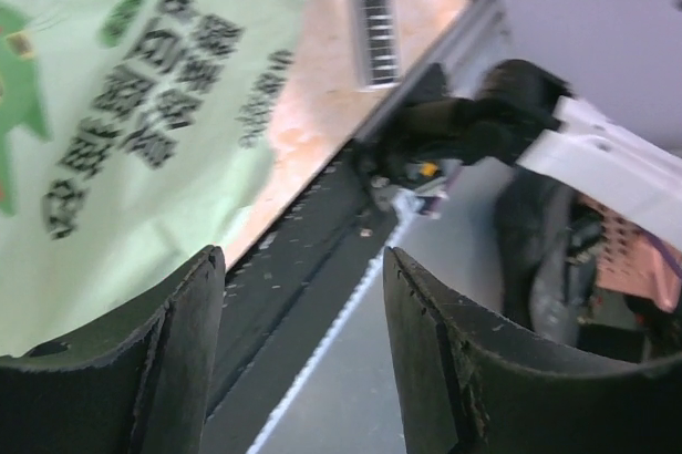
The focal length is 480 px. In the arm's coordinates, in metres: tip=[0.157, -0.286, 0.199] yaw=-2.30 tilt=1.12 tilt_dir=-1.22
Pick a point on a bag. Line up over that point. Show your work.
Bag: pixel (59, 63)
Spot straight below the gripper: (166, 246)
Offset right in the picture ≈ -0.031 m
Offset up in the picture ≈ 0.087 m
Picture right, in the arm's axes = (cos(yaw), sin(yaw)) = (cos(-2.30), sin(-2.30)) = (-0.666, -0.746)
Picture up, in the arm's axes = (-sin(yaw), cos(yaw)) = (0.746, -0.666)
Move = offset right × picture right + offset up × picture up = -0.031 × (-0.666, -0.746) + 0.087 × (0.746, -0.666) = (0.086, -0.035) m
Target = tip + move = (0.157, -0.286) + (0.086, -0.035) = (0.243, -0.321) m
Length of the move = √(0.086² + (-0.035)²) = 0.093 m
Already lined up (within 0.02 m)? 0.093 ≥ 0.02, so no
